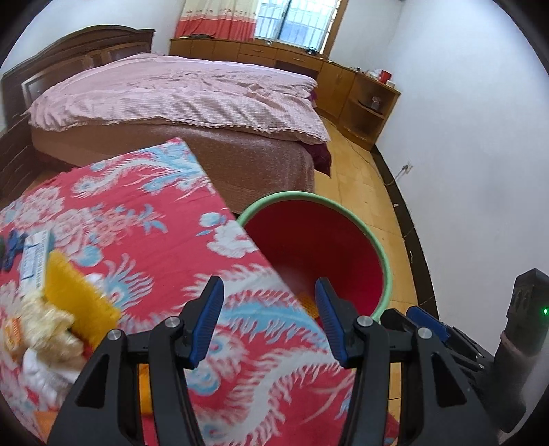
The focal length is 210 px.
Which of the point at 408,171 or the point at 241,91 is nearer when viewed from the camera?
the point at 241,91

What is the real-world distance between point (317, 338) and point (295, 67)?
118.49 inches

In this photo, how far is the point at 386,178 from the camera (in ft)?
5.482

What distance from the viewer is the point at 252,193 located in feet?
2.406

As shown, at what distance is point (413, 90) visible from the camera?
4.316 feet

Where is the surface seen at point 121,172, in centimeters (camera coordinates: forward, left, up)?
(26.5, 24.0, 8.7)

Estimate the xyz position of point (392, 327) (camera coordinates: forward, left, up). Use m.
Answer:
(0.135, -0.096, -0.081)

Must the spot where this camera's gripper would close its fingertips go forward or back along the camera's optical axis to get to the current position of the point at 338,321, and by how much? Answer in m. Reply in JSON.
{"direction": "back", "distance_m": 0.051}

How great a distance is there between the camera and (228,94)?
745 mm

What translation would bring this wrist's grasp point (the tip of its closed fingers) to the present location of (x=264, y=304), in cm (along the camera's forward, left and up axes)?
(6.1, 0.7, -3.9)

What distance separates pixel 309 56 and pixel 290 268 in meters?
2.849

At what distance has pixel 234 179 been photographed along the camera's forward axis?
705 mm

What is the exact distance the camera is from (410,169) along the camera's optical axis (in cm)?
132.2

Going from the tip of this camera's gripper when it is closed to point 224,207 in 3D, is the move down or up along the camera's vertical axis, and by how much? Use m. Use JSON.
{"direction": "up", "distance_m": 0.060}

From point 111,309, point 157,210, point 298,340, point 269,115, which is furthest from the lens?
point 269,115

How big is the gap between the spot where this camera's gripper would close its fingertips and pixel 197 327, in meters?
0.064

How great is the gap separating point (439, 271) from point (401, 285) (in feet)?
0.766

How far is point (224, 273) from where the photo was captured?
20.4 centimetres

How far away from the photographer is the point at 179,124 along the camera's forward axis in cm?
61.7

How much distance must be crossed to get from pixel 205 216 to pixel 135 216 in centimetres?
9.0

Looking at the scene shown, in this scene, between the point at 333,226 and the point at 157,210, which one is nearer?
the point at 157,210

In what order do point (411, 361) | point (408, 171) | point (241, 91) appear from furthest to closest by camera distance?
point (408, 171)
point (241, 91)
point (411, 361)

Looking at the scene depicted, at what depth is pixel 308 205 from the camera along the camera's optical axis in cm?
35.5

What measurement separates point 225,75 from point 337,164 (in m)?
1.113

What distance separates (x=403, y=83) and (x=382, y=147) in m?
0.791

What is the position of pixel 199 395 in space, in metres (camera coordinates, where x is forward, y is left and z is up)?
(0.122, 0.058, -0.136)

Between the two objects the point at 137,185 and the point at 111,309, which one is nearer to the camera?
the point at 111,309
